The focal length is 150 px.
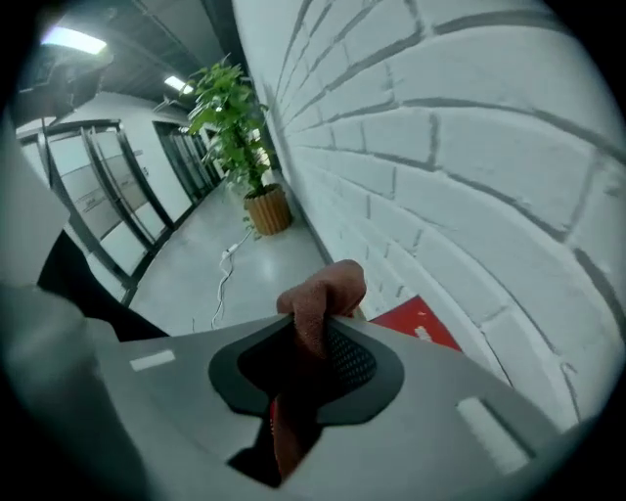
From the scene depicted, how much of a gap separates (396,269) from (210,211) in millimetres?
3121

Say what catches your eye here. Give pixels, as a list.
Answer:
- cloth [328,289]

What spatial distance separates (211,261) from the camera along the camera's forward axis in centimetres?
123.8

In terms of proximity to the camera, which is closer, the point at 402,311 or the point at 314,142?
the point at 402,311

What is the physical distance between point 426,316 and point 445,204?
0.102 metres

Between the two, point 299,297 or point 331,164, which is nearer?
point 299,297

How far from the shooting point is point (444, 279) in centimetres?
13.4

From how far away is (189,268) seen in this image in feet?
4.119

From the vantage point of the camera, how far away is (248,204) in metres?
1.166

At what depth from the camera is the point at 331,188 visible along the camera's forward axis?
0.409 meters

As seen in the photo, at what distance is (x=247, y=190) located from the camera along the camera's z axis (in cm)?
118.6

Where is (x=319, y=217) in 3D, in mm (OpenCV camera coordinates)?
(29, -148, 730)

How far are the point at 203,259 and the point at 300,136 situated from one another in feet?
4.739

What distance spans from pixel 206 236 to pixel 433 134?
218.8 cm

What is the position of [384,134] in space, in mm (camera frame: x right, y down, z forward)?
(85, -135, 141)

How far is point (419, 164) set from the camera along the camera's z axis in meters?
0.119

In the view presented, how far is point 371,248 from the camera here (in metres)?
0.303

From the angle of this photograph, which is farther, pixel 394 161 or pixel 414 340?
pixel 394 161
